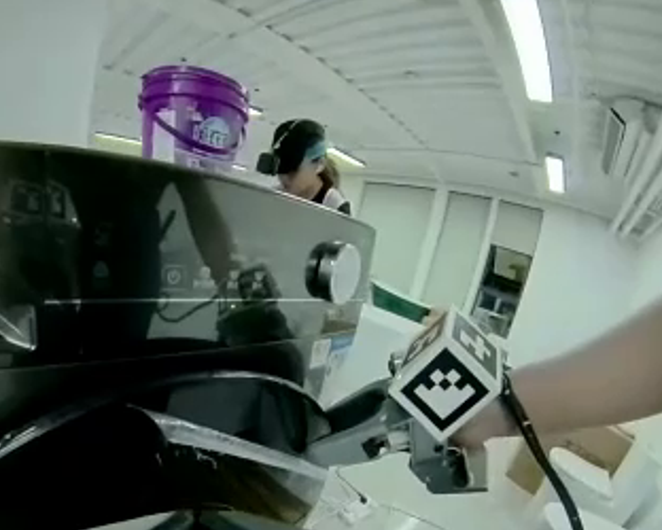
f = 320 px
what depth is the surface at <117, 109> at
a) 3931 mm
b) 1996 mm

a) 3931 mm

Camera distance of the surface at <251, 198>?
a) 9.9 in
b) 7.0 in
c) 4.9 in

a) 9.9 in

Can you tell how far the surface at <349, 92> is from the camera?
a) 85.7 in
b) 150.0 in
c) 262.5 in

b) 150.0 in

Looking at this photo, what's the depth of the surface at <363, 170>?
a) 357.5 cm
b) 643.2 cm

b) 643.2 cm

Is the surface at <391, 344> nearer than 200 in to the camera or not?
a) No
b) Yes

b) Yes

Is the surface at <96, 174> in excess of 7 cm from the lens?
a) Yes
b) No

a) Yes

